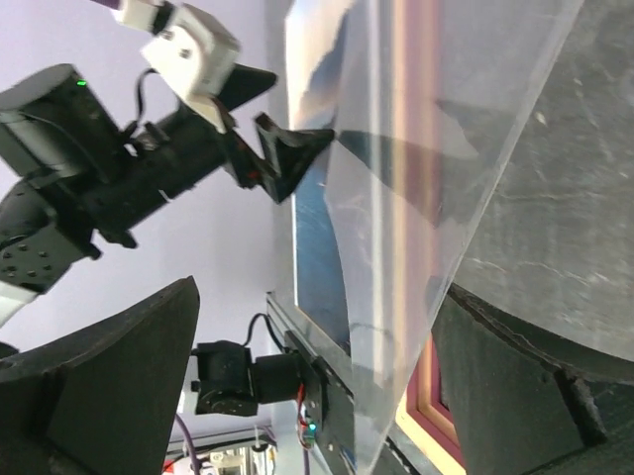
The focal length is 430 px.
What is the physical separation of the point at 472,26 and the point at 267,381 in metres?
0.47

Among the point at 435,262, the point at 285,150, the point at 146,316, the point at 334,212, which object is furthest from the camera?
the point at 334,212

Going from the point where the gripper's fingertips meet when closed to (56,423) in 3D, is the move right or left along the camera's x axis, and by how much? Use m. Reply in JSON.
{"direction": "left", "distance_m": 0.040}

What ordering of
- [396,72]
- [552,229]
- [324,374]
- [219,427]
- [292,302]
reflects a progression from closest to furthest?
1. [552,229]
2. [396,72]
3. [324,374]
4. [292,302]
5. [219,427]

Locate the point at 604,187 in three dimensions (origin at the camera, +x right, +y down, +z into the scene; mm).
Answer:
(102, -18, 152)

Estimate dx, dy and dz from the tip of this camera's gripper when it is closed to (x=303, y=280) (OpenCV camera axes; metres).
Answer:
(-0.016, 0.040, 0.425)

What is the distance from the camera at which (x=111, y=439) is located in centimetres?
8.6

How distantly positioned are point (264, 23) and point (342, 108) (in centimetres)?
48.9

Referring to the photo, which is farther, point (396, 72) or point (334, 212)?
point (334, 212)

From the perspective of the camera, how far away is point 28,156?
11.01 inches

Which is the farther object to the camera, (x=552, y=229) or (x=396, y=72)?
(x=396, y=72)

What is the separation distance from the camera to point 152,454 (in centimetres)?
10.7

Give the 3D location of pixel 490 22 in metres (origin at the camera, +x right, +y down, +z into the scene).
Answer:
(0.083, -0.103, 0.204)

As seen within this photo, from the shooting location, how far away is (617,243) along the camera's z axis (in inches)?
5.84

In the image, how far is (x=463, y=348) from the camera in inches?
4.45

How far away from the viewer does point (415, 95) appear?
27.3cm

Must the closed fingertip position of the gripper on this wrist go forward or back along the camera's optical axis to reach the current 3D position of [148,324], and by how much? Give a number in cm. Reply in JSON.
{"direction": "back", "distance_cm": 4.5}

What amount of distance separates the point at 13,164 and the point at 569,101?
0.32 m

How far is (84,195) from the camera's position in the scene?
1.019 ft

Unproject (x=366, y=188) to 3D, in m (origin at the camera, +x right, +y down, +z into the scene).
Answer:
(0.040, -0.040, 0.353)

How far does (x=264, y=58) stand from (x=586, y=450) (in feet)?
2.85

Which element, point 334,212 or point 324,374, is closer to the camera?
point 334,212

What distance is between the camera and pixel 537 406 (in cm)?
7.5

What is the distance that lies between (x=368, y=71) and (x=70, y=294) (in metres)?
0.70

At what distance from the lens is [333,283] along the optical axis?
0.45 m

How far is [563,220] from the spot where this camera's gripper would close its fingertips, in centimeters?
10.5

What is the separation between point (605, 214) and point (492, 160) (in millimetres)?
64
